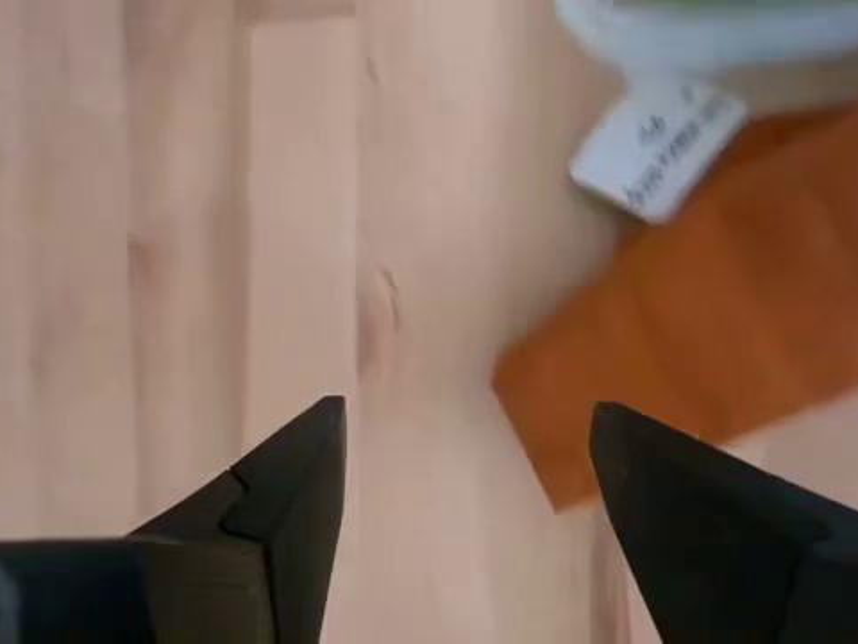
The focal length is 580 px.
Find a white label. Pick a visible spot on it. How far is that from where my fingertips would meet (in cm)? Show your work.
Where the fingertips would meet: pixel (463, 426), depth ≈ 10.9 cm
White label: pixel (653, 145), depth ≈ 18.1 cm
Forward = object depth − fingertip depth = 18.1 − 10.9 = 7.2 cm
Right of the fingertips ≈ 6.7 cm
Down from the fingertips ≈ -7.6 cm
Total distance = √(forward² + right² + down²) = √(7.2² + 6.7² + (-7.6)²) = 12.4 cm
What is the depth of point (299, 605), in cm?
7.4
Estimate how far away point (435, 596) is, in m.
0.214
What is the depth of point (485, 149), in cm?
20.2
